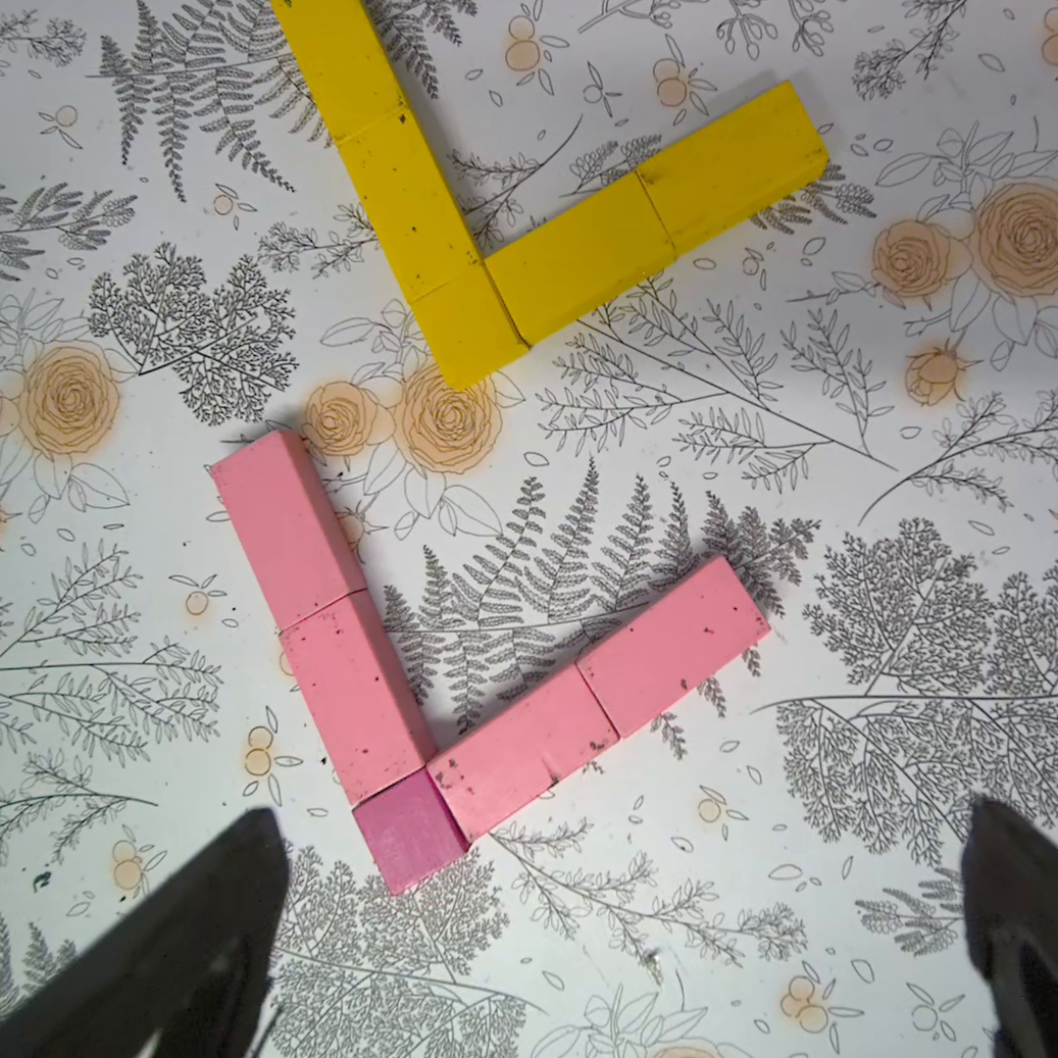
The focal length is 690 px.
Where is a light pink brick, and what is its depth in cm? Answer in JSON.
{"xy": [264, 480], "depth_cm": 24.4}
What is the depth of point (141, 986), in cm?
7.0
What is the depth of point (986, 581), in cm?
24.1
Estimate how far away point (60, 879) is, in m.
0.255
